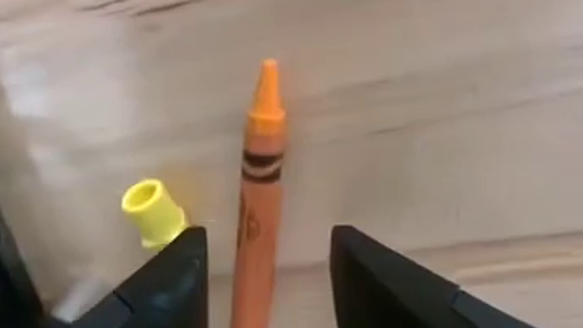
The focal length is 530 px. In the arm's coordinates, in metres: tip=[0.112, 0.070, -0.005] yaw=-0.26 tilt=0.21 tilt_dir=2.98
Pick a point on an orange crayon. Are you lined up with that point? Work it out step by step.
Orange crayon: pixel (257, 248)
Spot straight below the gripper: (275, 250)
Gap right in the image ≈ -0.004 m
Gap up in the image ≈ 0.001 m
Image right, in the arm's axes = (cos(yaw), sin(yaw)) = (cos(-0.26), sin(-0.26)) = (0.966, -0.257)
Image up, in the arm's axes = (-sin(yaw), cos(yaw)) = (0.257, 0.966)
Move = gap right * image right + gap up * image up = -0.004 * (0.966, -0.257) + 0.001 * (0.257, 0.966) = (-0.004, 0.002) m
Goal = tip + move = (0.112, 0.070) + (-0.004, 0.002) = (0.108, 0.072) m
Distance to move = sqrt((-0.004)^2 + 0.002^2) = 0.004 m
Lined up (within 0.02 m)? 0.004 < 0.02, so yes
